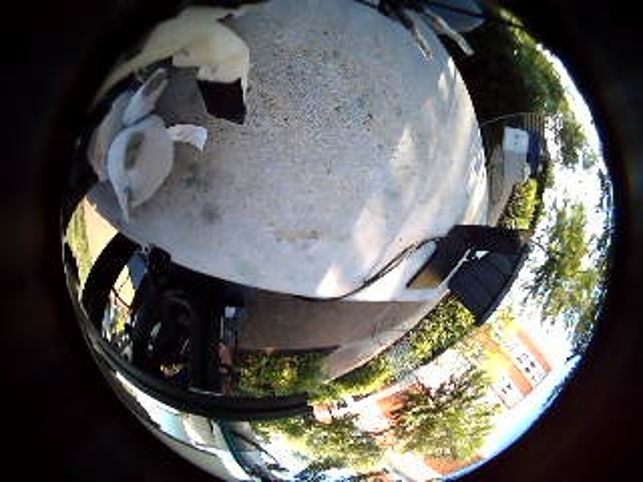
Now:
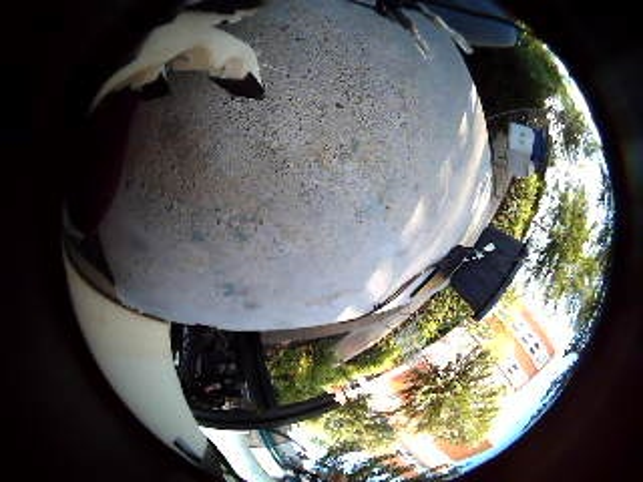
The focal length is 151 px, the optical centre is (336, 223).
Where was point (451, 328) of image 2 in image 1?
[445, 348]
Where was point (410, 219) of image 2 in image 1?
[397, 149]
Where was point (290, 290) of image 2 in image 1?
[259, 196]
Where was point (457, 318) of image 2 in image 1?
[451, 338]
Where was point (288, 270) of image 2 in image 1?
[262, 159]
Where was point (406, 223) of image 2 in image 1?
[393, 152]
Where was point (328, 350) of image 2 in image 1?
[315, 364]
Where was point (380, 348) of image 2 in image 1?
[371, 367]
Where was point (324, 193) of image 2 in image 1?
[309, 83]
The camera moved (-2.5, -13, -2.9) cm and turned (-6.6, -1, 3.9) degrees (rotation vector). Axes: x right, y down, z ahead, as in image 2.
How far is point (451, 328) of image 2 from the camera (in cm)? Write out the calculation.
In image 1: (445, 348)
Lens distortion: too large to triangulate
Depth by eye ~ 311.9 cm
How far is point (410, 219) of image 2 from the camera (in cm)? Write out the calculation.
In image 1: (397, 149)
Lens distortion: too large to triangulate
Depth by eye ~ 20.9 cm
